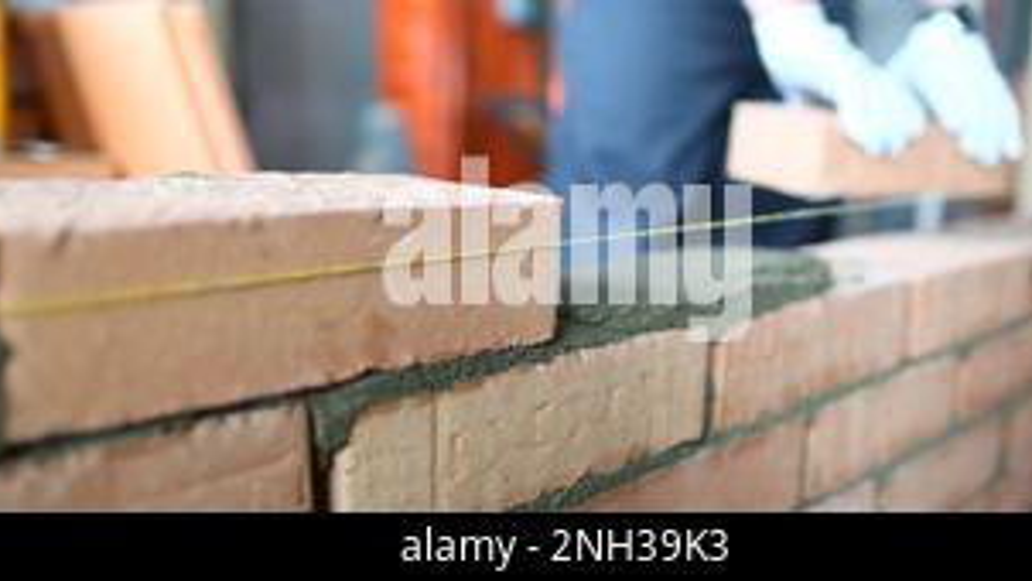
If you measured from the camera, how much farther would the white work glove at <961, 87> be than pixel <254, 240>? Tell me briefly.
By about 66.6 centimeters.
how far pixel <346, 381> from the white work glove at <961, 87>
Tell me briefly.
I get 85.4 centimeters.
pixel <319, 251> or pixel <647, 227> nearer to camera
Tell me briefly.
Should be pixel <319, 251>.
How far does pixel <647, 227> sit from pixel <254, 240>? Tell me briefly.
About 50.6 centimeters.
How far off is pixel <346, 381> from whoever took this picture? Tell me briefly.
104.1 centimeters or so.
